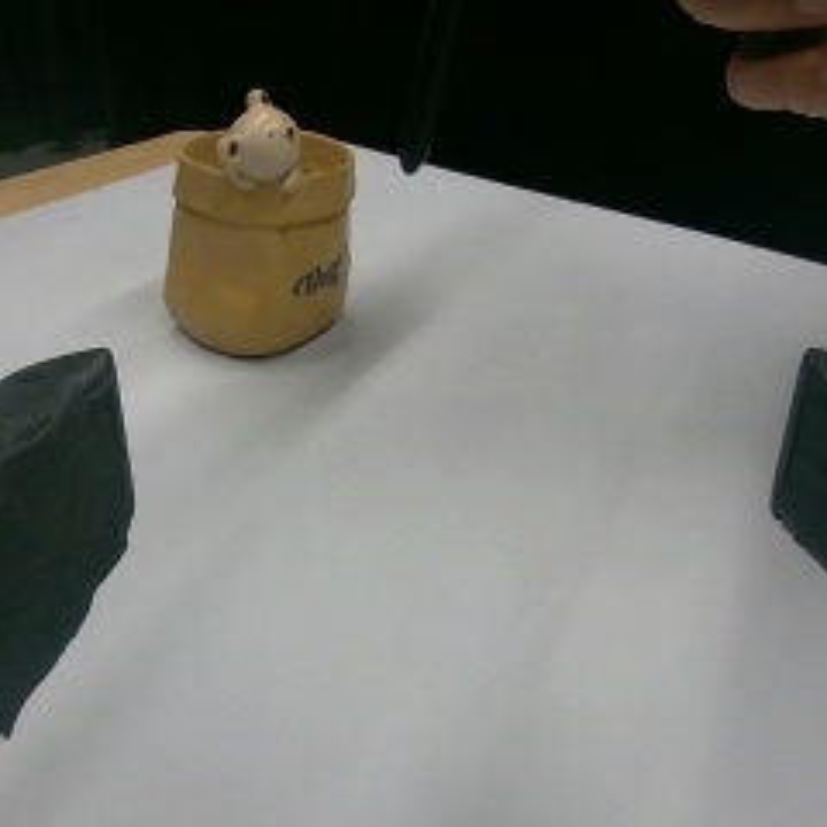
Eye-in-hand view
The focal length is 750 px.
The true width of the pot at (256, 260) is 0.071m.
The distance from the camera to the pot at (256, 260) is 0.301m.
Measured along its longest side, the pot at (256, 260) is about 0.101m.
